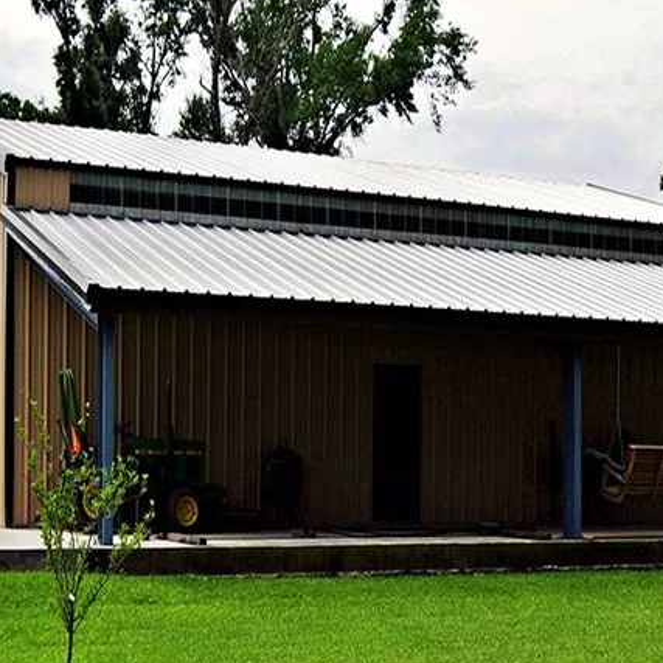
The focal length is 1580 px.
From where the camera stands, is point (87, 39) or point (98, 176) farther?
point (87, 39)

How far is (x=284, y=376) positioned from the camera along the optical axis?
57.6 ft

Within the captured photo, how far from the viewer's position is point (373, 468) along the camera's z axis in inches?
716

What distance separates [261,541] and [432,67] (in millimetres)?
25958

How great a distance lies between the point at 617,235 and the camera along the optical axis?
20890 mm

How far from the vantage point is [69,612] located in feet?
27.5

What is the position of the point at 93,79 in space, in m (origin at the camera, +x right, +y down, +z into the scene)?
(-5.44, -5.76, 36.36)

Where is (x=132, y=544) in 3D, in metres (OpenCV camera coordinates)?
(-1.10, 1.18, 8.82)

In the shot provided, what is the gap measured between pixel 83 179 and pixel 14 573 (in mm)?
5885

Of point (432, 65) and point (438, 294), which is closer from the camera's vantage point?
point (438, 294)

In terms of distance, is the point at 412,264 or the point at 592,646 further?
the point at 412,264

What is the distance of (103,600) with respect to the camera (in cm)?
1176

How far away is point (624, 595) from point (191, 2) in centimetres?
2725

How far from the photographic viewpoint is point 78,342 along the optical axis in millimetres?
16519

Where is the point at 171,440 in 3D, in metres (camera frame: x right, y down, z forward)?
(-1.60, 1.08, 15.83)

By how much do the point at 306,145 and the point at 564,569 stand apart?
23.9 m

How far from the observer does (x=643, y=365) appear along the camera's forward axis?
65.6 ft

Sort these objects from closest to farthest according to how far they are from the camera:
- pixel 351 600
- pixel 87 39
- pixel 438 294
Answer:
pixel 351 600, pixel 438 294, pixel 87 39

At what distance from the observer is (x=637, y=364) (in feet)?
65.4

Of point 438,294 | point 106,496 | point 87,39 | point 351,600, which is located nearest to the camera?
point 106,496

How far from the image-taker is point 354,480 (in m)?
18.0

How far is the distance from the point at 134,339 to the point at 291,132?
853 inches

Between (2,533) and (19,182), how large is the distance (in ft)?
12.9
